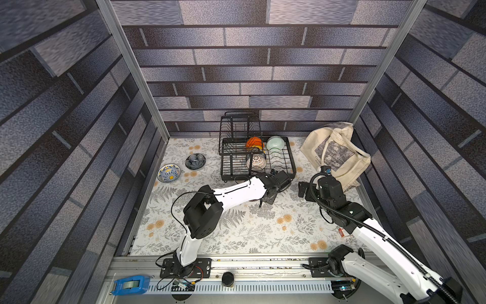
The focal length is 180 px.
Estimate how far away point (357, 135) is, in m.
1.124
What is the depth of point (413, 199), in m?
0.741
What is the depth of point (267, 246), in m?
0.813
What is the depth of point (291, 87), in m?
1.011
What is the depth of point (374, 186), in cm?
96.9
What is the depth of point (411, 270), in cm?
42.5
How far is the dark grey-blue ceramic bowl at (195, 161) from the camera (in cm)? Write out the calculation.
Actual size ≈ 11.4 cm
Endpoints: (185, 161), (205, 161)
Apparent size = 205 - 185 = 20 px
Depth = focal length · actual size / apparent size = 180 · 11.4 / 20 = 102.6 cm
